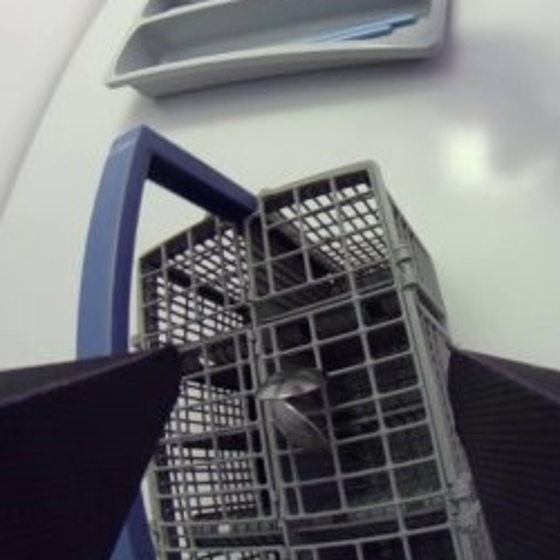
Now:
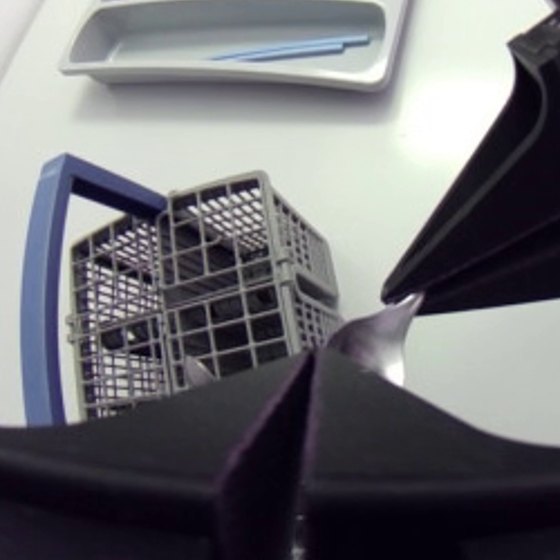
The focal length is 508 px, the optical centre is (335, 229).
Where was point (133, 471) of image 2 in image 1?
on the gripper
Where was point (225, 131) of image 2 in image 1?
[280, 120]
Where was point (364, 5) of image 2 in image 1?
out of view
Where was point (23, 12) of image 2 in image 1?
[61, 48]
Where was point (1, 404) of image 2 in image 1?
hidden
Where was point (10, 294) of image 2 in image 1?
[57, 313]
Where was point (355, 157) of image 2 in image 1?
[417, 124]
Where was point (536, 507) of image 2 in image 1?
on the gripper
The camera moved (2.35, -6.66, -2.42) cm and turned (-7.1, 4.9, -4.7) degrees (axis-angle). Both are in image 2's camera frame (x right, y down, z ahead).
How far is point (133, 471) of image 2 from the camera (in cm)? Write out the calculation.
Match in image 1: it moves with the camera, so can't triangulate
Depth: about 3.8 cm
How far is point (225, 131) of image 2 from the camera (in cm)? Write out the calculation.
Match in image 1: (280, 120)
Lens distortion: small
With the camera's turn undone = (280, 120) rotated by (7.1, -4.9, 4.7) degrees = (245, 44)
Disparity in y = 44 - 131 = -87 px
Pixels from centre = 44 - 229 = -185 px
Depth = (focal length * move down - pixels from centre * move ahead) / disparity = (508 * (-6.66) - (-185) * (-2.42)) / (-87) = (-3383.28 - 447.7) / (-87) = -3830.98 / (-87) = 44.0 cm
